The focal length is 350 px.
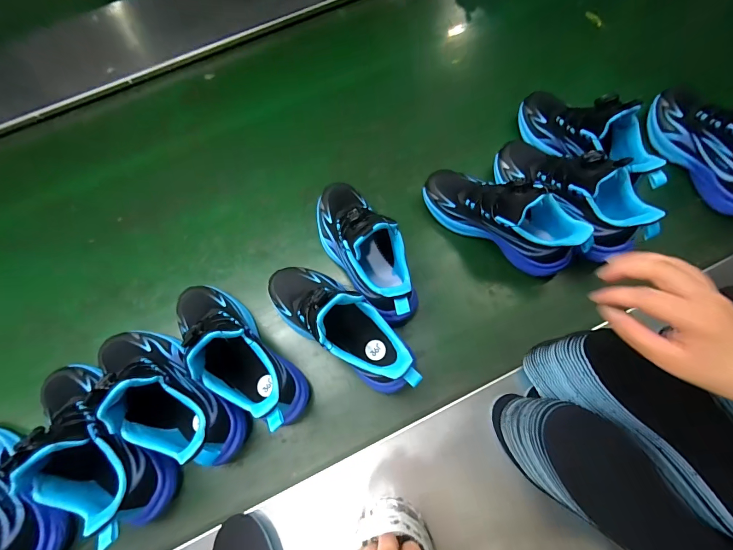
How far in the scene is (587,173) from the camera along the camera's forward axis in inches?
18.47

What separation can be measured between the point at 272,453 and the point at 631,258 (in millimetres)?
459

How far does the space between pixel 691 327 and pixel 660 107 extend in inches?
21.44

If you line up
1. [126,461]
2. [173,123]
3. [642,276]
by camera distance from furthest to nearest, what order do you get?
[173,123] > [126,461] > [642,276]

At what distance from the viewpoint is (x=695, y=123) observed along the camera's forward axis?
554mm

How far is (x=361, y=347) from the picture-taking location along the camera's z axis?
48.1cm

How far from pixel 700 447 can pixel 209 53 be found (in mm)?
993

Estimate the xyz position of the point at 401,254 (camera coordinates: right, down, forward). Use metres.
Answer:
(0.046, -0.026, 0.463)

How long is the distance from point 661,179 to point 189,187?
71.9 centimetres

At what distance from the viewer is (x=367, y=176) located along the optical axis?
613 mm

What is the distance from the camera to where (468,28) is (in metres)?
0.790

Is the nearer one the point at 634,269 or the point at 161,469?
the point at 634,269

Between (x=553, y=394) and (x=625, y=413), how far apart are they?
7.9 cm

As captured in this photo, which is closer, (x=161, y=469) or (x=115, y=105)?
(x=161, y=469)

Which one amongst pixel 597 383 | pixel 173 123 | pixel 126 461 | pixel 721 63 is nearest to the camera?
pixel 597 383

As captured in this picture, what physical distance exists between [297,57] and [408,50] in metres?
0.255

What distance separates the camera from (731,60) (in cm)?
91.4

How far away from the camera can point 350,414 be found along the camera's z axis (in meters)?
0.480

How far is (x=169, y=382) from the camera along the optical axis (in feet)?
1.349

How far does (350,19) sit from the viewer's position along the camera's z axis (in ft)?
2.598

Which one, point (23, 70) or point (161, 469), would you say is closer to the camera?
point (161, 469)

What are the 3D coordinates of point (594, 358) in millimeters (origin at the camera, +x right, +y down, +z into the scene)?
(226, 83, 349)

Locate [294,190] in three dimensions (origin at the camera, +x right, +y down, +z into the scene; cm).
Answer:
(-12.2, -14.4, 59.9)
